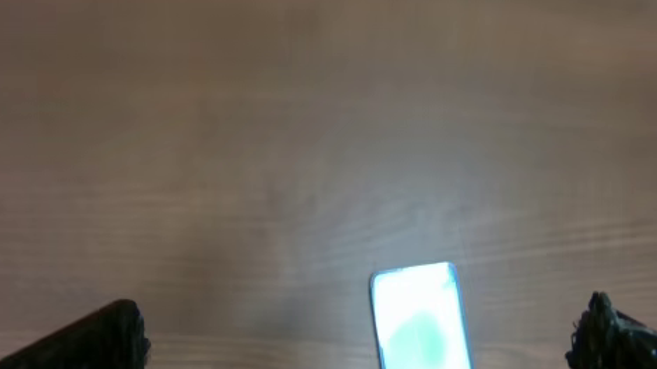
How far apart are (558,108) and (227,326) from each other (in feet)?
1.27

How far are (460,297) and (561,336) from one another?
3.92 inches

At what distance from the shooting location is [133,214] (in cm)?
40.4

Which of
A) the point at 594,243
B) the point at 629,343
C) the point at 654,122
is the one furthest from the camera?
the point at 654,122

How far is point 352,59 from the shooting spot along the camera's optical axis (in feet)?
1.51

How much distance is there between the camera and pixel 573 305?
40.5 cm

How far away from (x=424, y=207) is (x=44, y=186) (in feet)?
1.09

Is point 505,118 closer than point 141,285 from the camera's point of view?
No

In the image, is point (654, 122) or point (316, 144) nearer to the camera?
point (316, 144)

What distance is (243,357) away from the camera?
0.38 m

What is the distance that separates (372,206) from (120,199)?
21.9 centimetres

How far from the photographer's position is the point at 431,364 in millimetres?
375

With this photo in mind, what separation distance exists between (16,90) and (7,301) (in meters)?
0.19

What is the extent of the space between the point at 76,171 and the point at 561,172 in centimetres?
45.4

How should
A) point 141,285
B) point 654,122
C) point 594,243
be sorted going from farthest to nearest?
1. point 654,122
2. point 594,243
3. point 141,285

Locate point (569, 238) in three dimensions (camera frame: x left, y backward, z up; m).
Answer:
(-0.233, -0.421, -0.052)

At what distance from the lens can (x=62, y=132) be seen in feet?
1.38

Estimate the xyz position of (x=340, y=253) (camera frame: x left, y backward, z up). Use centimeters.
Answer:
(-1.1, -40.5, -6.1)

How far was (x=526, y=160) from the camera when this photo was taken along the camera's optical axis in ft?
1.45

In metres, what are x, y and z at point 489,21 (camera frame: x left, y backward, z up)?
(-0.180, -0.484, 0.181)

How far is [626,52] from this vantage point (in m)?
0.49

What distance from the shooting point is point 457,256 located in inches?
16.16
